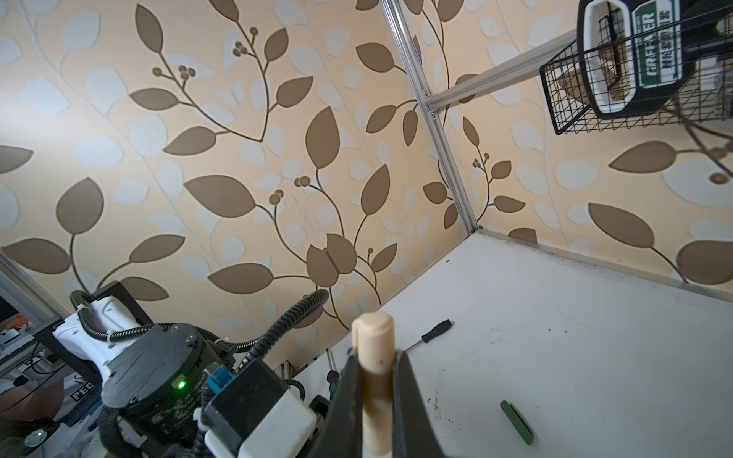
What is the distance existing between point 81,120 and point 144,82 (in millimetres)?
137

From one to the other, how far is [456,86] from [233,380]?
707 millimetres

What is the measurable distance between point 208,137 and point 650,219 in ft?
2.999

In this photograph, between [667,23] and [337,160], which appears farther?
[337,160]

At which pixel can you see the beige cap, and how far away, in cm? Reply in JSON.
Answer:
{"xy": [372, 340], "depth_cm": 8.7}

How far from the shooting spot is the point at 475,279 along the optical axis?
684mm

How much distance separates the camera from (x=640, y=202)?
45.1 cm

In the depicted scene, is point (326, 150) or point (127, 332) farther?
point (326, 150)

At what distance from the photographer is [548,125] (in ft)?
1.712

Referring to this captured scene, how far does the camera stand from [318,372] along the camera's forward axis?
0.667m

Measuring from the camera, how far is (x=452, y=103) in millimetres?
714

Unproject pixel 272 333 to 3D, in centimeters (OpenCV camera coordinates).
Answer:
(-6.8, 6.9, 16.9)

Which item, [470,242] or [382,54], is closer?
[382,54]

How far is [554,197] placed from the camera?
23.25 inches

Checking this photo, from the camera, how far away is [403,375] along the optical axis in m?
0.079

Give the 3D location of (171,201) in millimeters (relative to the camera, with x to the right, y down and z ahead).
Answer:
(-479, -45, 601)

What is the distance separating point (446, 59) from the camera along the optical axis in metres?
0.660

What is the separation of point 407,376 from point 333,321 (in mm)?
777
